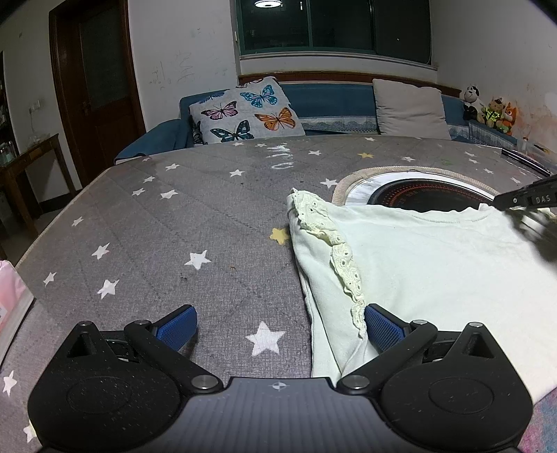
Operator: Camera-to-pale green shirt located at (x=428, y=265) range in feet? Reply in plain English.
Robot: The pale green shirt located at (x=428, y=265) sits 0.6 feet from the camera.
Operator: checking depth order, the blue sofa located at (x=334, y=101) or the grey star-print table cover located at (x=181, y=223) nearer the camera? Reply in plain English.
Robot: In the comparison between the blue sofa located at (x=334, y=101) and the grey star-print table cover located at (x=181, y=223), the closer to the camera is the grey star-print table cover.
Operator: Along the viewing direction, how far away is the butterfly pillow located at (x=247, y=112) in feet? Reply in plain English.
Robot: The butterfly pillow located at (x=247, y=112) is at a depth of 4.6 feet.
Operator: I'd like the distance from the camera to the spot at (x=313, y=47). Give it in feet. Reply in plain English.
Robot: From where the picture was taken, the spot at (x=313, y=47) is about 6.5 feet away.
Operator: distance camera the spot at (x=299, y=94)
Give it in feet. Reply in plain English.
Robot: The depth at the spot at (x=299, y=94) is 5.1 feet.
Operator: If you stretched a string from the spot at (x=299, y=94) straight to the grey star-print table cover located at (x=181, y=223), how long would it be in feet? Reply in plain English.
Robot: The estimated distance from the grey star-print table cover located at (x=181, y=223) to the spot at (x=299, y=94) is 5.4 feet.
